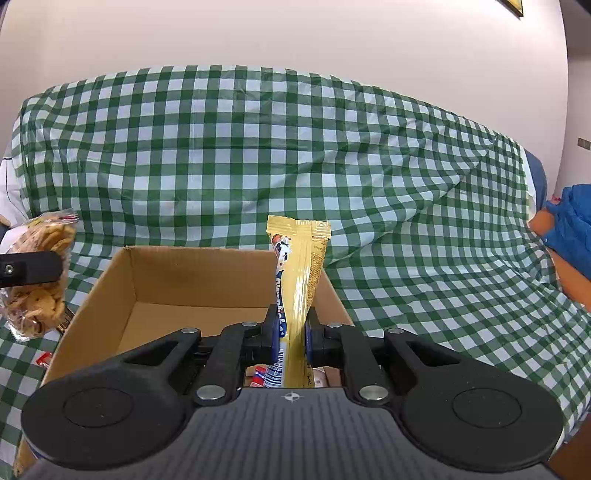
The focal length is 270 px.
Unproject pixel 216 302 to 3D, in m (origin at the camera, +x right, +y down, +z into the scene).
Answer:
(-0.117, 0.086, 0.413)

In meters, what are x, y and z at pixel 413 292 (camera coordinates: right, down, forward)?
(0.266, 0.099, 0.560)

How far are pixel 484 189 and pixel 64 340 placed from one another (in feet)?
3.49

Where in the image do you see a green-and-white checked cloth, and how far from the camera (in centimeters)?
(258, 147), 58.3 centimeters

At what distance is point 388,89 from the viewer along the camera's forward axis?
0.69 m

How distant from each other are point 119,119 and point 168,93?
13.4 centimetres

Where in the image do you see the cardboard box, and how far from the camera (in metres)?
(155, 273), 0.370 metres

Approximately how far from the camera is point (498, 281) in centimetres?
62.8

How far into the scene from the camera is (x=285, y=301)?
128 mm

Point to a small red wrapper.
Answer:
[44,358]

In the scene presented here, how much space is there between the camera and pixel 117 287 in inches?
12.50

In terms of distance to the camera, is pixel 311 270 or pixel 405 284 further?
pixel 405 284

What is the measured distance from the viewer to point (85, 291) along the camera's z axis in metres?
0.41

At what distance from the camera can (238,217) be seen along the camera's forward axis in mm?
598

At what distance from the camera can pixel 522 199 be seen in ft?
2.60

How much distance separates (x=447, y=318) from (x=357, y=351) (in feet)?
1.71

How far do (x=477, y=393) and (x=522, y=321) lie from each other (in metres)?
0.68

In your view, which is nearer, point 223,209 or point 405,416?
point 405,416

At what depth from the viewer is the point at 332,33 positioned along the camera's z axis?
0.60 m

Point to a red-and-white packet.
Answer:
(258, 376)

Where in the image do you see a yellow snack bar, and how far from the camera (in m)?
(299,273), 0.136 m
